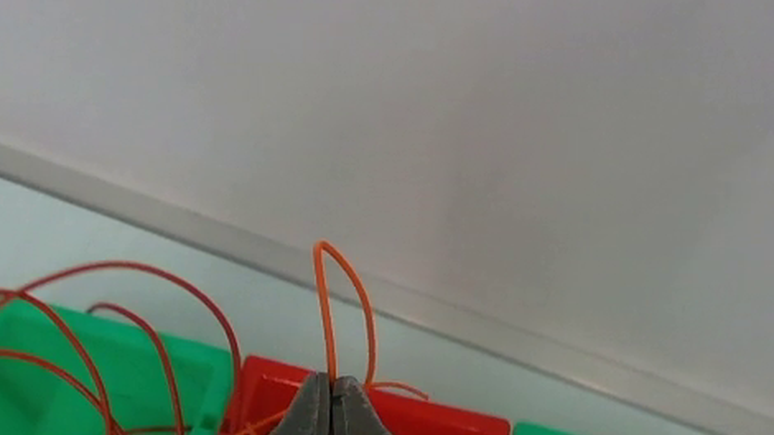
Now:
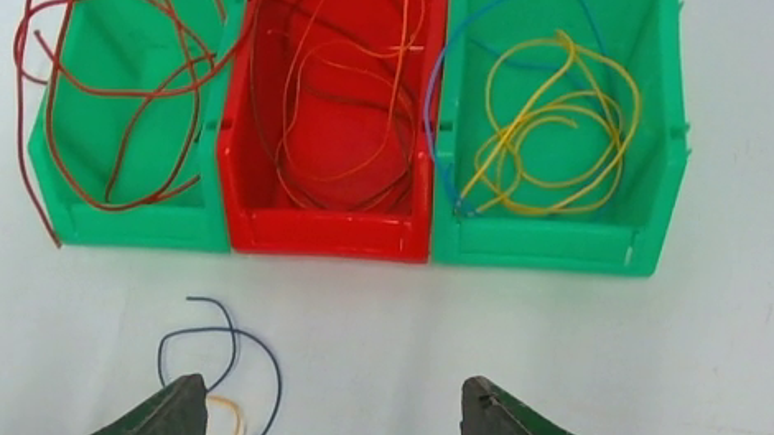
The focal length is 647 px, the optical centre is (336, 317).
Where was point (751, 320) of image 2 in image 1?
out of view
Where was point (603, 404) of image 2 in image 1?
out of view
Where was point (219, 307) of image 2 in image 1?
out of view
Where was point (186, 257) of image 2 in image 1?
out of view
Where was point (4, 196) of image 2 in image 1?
out of view
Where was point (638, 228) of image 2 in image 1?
out of view
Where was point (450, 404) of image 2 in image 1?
out of view
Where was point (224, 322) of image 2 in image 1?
out of view
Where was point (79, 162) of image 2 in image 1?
out of view
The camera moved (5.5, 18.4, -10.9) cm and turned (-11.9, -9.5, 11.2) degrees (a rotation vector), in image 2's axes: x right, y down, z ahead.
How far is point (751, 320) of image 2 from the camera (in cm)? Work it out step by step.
Match in image 1: out of view, so can't triangulate
Depth ≈ 35.5 cm
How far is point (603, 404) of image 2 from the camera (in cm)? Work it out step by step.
Match in image 1: out of view, so can't triangulate
Depth ≈ 35.6 cm
